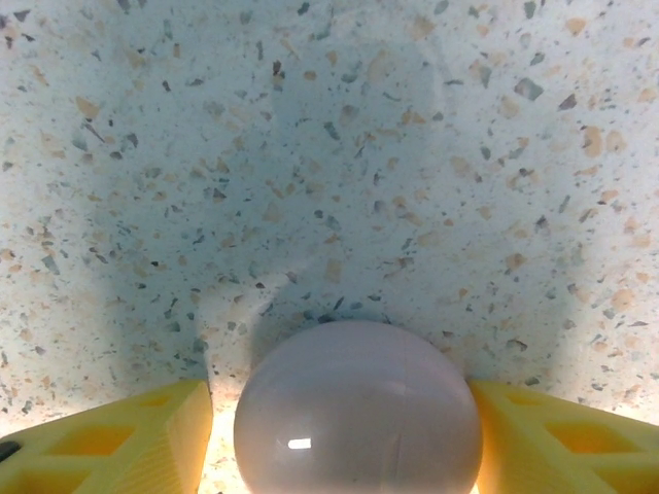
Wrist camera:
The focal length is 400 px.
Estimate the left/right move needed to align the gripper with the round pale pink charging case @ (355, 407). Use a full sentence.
Centering the tool tip on the round pale pink charging case @ (355, 407) calls for a sideways translation of 3 millimetres to the right.
